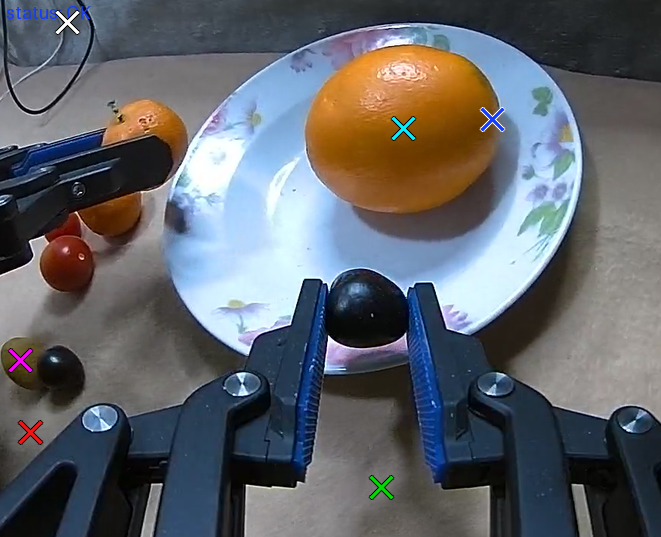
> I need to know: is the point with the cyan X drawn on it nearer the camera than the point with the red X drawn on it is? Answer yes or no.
yes
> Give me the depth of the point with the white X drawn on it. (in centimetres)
Estimated at 35.0 centimeters.
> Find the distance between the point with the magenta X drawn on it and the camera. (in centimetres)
Somewhere near 19.9 centimeters.
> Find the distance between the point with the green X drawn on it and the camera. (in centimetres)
The depth is 14.8 centimeters.
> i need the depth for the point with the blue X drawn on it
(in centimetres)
Its depth is about 15.1 centimeters.
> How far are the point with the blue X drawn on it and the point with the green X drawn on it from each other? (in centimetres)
Roughly 13.4 centimeters in a straight line.
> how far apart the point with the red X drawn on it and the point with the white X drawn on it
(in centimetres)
36.4 centimeters or so.
